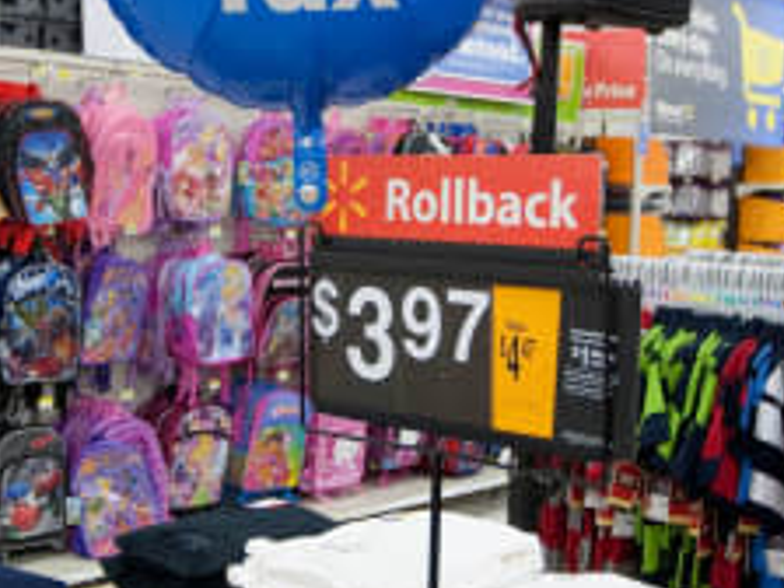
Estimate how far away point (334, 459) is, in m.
4.828
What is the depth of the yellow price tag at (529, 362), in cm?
129.0
